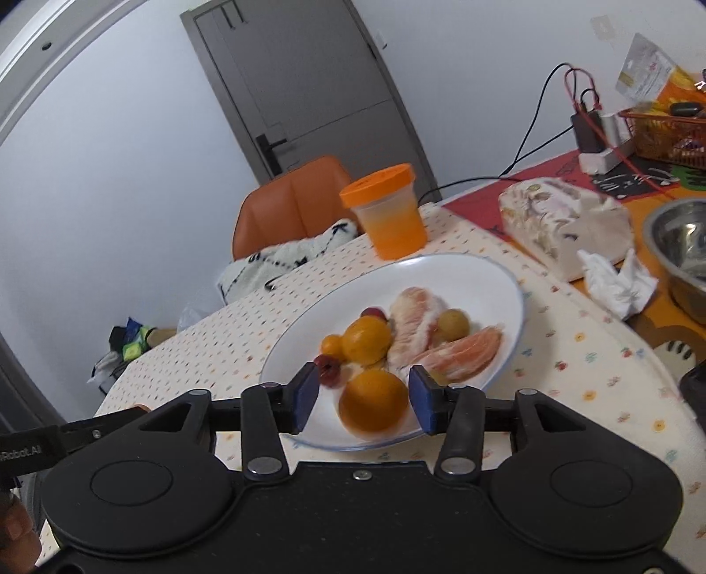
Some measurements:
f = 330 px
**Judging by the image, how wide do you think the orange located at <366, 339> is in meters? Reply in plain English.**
About 0.035 meters.

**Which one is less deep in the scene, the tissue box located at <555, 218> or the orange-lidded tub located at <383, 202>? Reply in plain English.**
The nearer one is the tissue box.

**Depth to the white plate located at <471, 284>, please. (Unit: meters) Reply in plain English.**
I'd say 0.256 meters.

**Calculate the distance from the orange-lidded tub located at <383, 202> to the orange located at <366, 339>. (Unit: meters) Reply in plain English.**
Best guess: 0.209 meters.

